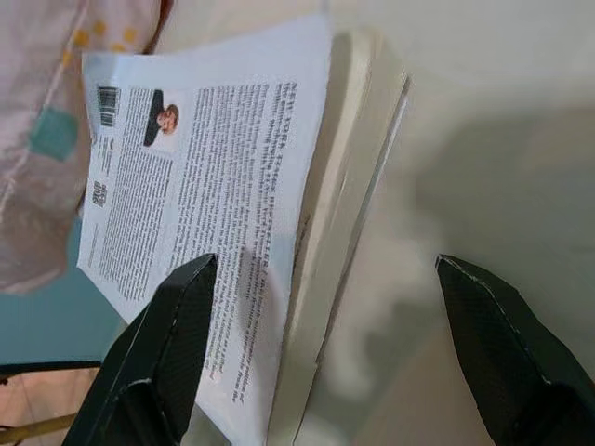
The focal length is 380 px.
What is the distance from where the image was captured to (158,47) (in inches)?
12.59

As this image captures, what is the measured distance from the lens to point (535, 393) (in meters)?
0.067

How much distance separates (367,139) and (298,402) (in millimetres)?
89

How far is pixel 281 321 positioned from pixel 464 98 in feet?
0.273

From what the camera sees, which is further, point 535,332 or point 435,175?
point 435,175

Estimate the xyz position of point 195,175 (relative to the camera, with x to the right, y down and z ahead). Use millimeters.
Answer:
(-41, -17, 154)

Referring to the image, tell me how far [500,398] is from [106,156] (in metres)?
0.239

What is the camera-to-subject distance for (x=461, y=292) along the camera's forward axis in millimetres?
90

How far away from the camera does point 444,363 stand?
10.0 cm

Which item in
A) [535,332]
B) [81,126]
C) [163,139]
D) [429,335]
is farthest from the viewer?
[81,126]

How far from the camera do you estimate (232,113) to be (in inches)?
5.42

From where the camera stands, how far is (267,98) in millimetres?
122

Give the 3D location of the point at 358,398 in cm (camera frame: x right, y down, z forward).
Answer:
(2.0, 5.7, 11.9)

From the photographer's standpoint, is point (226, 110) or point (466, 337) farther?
point (226, 110)

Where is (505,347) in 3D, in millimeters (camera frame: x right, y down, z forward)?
(42, 26, 75)

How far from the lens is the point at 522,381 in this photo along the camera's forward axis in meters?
0.071

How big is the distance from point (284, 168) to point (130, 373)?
67mm

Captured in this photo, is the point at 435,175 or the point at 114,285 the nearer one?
the point at 435,175

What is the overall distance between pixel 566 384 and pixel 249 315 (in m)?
0.082

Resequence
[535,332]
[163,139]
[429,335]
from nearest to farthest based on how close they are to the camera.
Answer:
[535,332] < [429,335] < [163,139]

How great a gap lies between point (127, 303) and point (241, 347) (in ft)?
0.285

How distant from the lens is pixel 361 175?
0.378ft

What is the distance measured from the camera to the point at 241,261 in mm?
124
